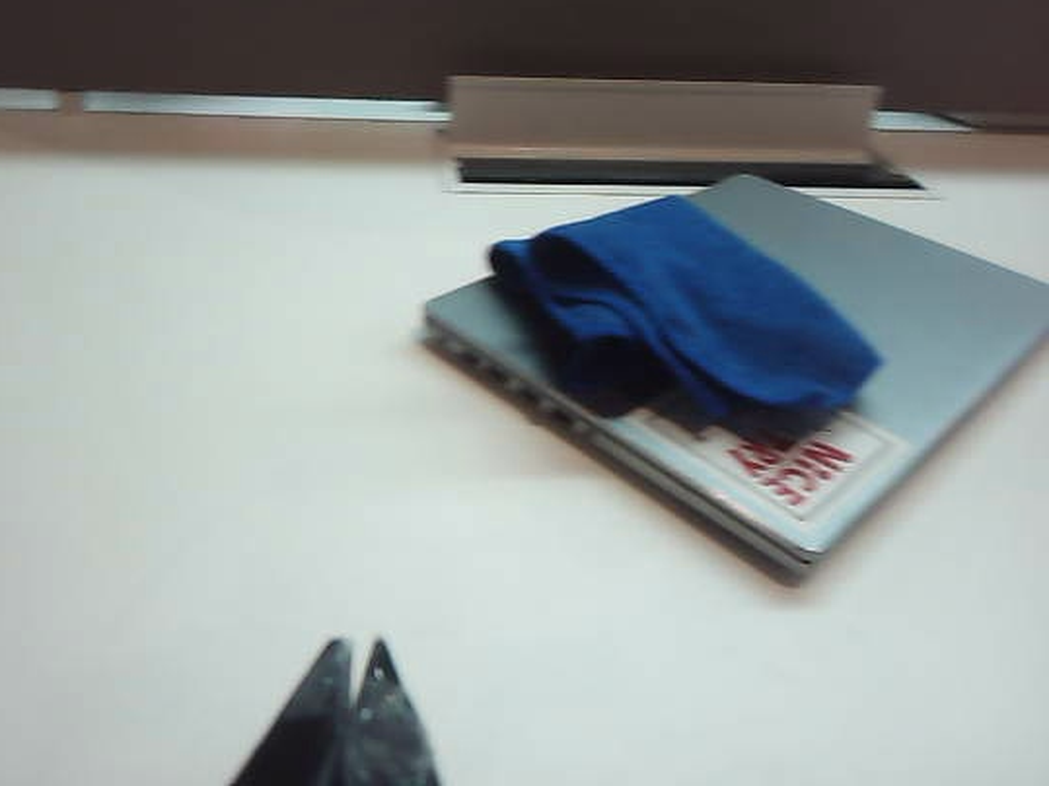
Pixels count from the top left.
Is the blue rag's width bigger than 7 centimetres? Yep.
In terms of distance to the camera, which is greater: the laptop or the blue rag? The laptop.
